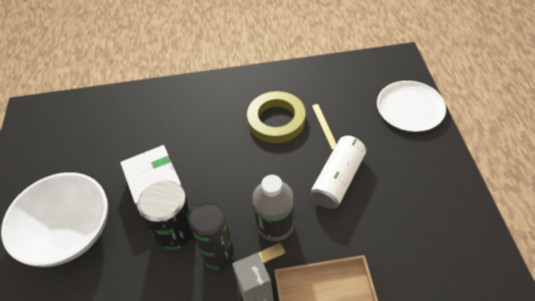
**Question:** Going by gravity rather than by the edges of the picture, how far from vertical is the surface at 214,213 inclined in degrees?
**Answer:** 90

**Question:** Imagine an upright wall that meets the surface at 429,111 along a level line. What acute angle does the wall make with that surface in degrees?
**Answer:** 90

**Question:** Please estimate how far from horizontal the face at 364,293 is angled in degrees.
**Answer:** 0

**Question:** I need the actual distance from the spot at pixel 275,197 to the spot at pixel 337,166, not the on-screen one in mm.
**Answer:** 156

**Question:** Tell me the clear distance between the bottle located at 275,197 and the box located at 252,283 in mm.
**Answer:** 73

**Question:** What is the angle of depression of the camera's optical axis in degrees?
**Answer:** 53

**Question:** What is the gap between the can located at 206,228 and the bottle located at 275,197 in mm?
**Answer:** 51

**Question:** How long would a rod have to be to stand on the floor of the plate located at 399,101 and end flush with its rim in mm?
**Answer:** 11

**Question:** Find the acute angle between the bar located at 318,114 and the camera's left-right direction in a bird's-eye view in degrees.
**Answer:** 75

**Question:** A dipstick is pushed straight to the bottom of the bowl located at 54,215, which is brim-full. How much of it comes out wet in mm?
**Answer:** 58

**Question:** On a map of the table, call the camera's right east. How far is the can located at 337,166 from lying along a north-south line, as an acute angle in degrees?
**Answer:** 33

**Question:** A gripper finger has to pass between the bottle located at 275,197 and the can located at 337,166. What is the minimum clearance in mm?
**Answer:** 44

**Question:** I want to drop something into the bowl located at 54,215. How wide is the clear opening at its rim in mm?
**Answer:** 164

